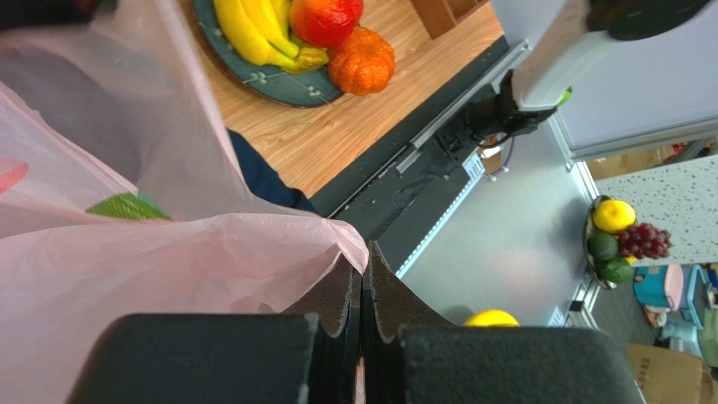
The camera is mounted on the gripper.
So how far away from us is pixel column 340, row 281 in this picture, in mm? A rough figure will do.
=> 101 mm
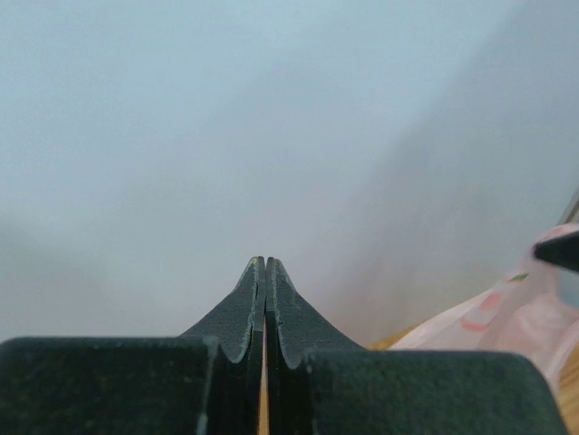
So how far away from us is pixel column 463, row 164 in this picture, in mm? A rough figure will do.
=> 567 mm
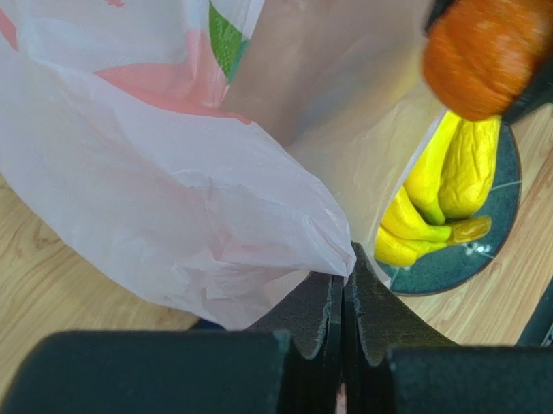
So how far away from us is pixel column 220, row 283 in this picture, in mm? A rough figure will do.
=> 155 mm
